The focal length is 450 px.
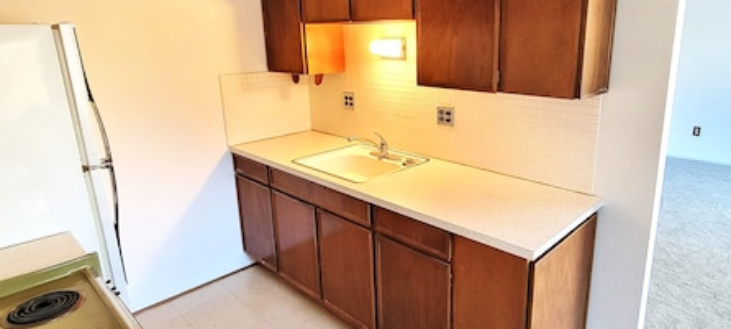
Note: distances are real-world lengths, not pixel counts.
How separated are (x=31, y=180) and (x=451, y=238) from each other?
149cm

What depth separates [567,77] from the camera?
154 cm

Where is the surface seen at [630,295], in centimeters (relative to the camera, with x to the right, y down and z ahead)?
(113, 56, 180)

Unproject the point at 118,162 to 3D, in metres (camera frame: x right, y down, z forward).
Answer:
(-1.32, -0.01, 2.64)

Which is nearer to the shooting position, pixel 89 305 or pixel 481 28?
pixel 89 305

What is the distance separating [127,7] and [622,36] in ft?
7.91

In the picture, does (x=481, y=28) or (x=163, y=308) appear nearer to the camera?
(x=481, y=28)

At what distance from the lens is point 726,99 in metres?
4.71

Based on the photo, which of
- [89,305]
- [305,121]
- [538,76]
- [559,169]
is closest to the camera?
[89,305]

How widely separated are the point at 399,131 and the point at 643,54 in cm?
141

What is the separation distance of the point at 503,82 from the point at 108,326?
1.50 m

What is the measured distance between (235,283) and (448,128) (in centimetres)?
179

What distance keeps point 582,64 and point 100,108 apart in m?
2.37

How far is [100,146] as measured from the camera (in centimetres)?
243

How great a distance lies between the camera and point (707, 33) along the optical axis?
476 centimetres

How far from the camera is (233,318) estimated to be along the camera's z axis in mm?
2763

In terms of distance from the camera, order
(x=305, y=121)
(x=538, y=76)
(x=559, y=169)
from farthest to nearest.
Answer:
(x=305, y=121) → (x=559, y=169) → (x=538, y=76)

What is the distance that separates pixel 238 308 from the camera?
2.86 metres

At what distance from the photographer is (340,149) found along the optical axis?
2.87m

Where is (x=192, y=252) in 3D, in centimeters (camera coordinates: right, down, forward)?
(-108, 56, 304)

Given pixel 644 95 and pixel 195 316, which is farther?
pixel 195 316

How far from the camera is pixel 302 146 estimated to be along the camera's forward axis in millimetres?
2973

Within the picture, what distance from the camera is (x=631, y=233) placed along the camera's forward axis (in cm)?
175
